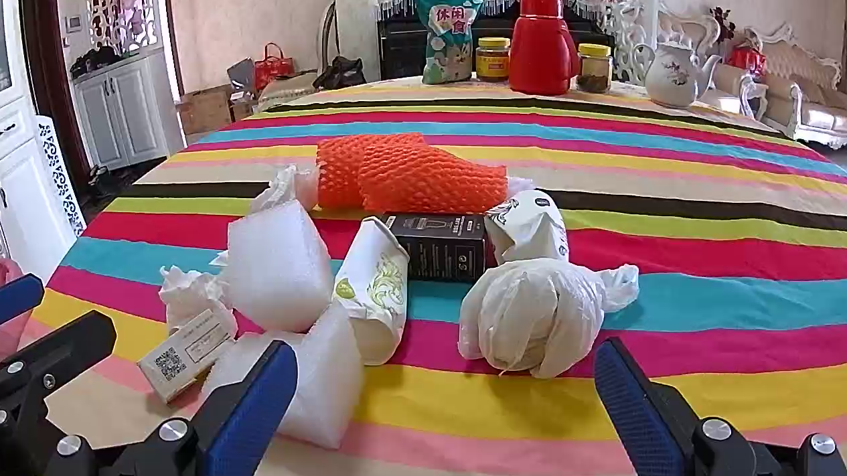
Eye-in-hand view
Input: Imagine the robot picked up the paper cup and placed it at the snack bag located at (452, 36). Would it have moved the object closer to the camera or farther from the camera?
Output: Farther.
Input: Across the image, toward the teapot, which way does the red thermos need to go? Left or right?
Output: Right.
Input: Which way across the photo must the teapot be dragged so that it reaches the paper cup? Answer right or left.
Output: Left.
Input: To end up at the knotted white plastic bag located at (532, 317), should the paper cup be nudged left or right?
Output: Right.
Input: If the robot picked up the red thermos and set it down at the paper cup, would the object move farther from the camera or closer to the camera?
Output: Closer.
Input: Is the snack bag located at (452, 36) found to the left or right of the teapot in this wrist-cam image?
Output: Left.
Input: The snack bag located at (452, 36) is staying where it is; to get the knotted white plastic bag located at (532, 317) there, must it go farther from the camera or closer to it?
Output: Farther.
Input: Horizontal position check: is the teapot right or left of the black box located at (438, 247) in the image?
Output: Right.
